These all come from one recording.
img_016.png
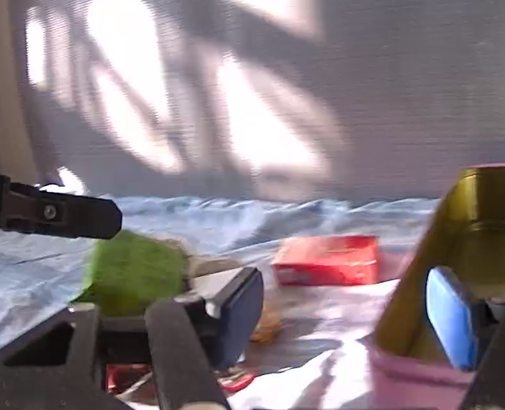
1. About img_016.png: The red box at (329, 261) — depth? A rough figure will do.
40 cm
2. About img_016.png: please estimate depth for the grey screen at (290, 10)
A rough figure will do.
48 cm
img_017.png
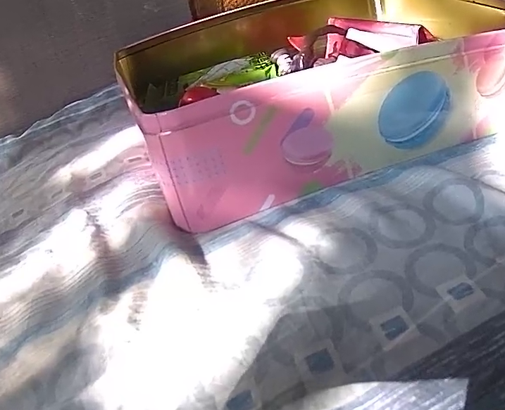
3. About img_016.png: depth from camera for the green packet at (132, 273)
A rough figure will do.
36 cm
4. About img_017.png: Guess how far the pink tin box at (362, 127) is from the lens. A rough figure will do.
29 cm
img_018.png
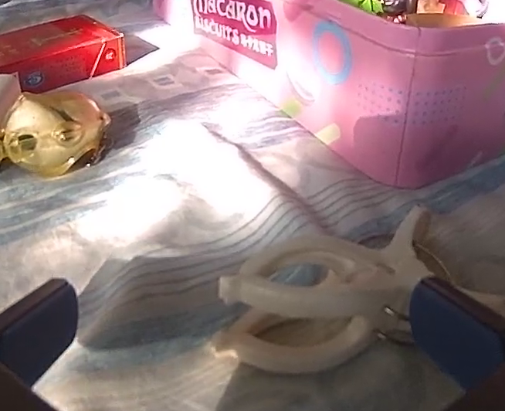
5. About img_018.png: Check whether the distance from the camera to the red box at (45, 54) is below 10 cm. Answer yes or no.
no
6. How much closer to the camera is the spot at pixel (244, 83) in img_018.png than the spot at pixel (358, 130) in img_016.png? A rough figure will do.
18 cm
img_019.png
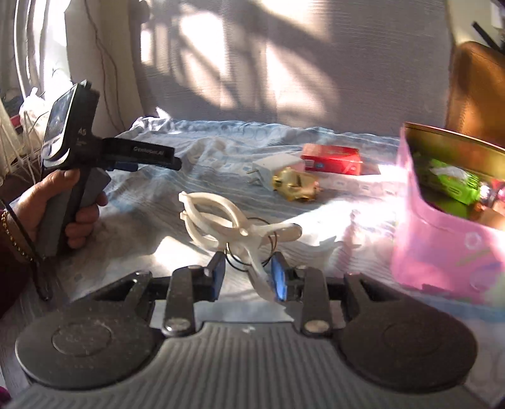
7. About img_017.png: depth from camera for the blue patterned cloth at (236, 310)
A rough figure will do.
22 cm
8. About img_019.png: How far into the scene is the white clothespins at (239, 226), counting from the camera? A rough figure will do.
14 cm
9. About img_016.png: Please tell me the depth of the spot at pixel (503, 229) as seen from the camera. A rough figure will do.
42 cm
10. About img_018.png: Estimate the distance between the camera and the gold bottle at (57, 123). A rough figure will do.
22 cm
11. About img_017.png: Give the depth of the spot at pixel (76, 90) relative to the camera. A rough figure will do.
54 cm
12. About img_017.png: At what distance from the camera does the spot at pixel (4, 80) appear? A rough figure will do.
51 cm
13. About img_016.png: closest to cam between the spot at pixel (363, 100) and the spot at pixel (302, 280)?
the spot at pixel (302, 280)
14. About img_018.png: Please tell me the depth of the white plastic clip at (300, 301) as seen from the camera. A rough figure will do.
15 cm
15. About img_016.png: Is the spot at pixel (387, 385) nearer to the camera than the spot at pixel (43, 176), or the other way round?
the spot at pixel (387, 385)
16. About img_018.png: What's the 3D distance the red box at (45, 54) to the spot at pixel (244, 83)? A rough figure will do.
12 cm
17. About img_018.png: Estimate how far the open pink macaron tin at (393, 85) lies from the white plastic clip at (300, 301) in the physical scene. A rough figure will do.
11 cm
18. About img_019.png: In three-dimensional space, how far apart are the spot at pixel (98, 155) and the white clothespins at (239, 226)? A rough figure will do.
17 cm
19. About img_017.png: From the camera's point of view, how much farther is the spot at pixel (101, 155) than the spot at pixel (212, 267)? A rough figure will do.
19 cm
